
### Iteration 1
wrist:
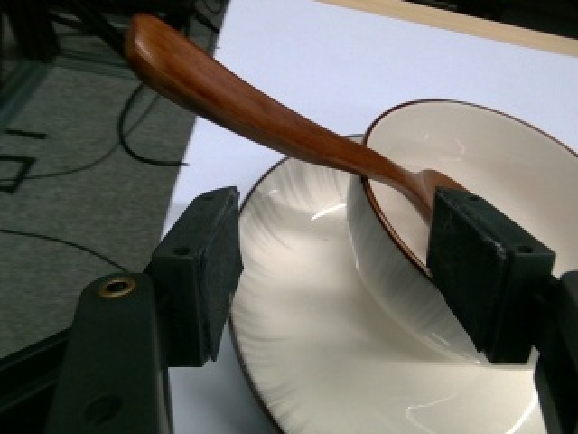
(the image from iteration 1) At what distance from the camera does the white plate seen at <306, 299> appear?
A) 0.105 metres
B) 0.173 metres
B)

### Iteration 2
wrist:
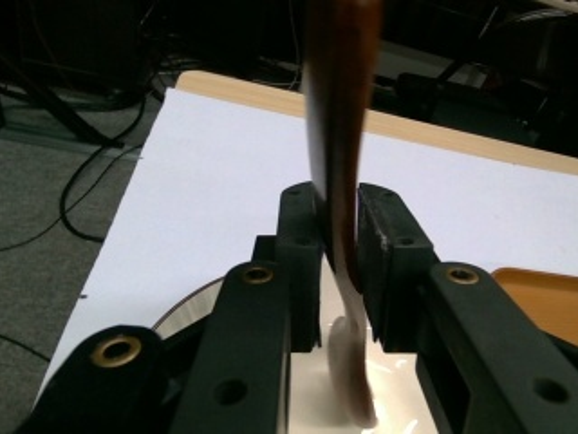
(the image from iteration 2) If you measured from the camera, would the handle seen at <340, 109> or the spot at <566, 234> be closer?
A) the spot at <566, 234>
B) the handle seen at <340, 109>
B)
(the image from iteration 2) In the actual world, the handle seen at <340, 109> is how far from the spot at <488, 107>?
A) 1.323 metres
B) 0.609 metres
A)
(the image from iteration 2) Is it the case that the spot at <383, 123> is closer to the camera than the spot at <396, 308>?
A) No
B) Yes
A)
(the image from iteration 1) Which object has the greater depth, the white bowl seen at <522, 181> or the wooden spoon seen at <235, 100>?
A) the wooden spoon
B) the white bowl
B)
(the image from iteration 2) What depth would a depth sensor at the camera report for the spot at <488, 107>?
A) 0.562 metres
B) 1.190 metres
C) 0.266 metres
B)
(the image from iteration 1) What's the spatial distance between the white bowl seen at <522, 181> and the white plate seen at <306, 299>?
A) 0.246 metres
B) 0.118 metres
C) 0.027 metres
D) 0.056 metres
B)
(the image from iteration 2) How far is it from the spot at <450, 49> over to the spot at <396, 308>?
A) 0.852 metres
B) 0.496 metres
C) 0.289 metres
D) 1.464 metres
D)
